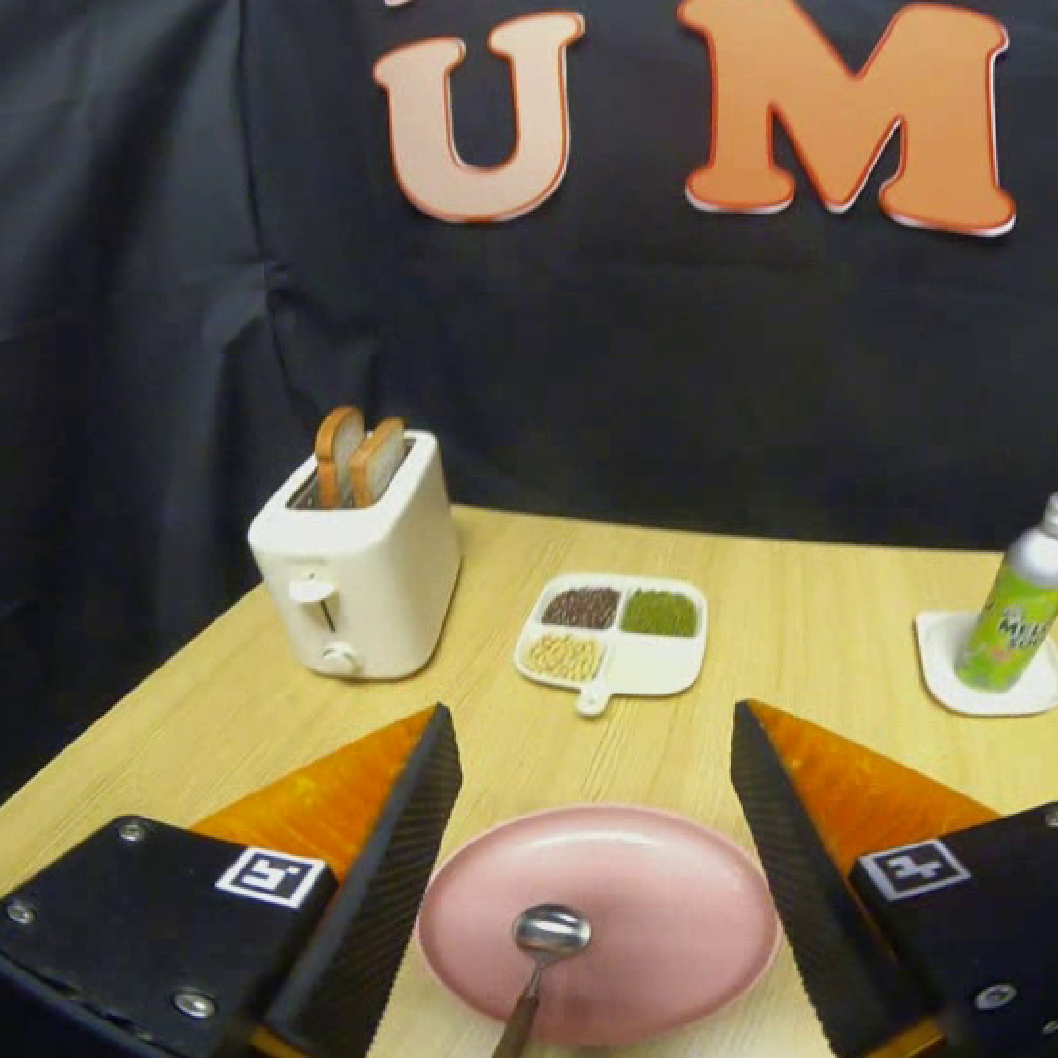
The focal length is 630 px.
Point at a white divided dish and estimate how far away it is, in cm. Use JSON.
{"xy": [651, 664], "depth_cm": 49.4}
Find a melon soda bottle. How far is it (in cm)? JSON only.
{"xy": [1035, 572], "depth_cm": 35.4}
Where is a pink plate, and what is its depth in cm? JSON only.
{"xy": [660, 880], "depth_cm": 29.5}
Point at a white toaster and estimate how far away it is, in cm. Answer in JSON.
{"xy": [360, 562], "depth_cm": 42.3}
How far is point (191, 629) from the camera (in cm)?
86.0
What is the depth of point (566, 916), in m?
0.26
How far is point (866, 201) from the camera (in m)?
0.55
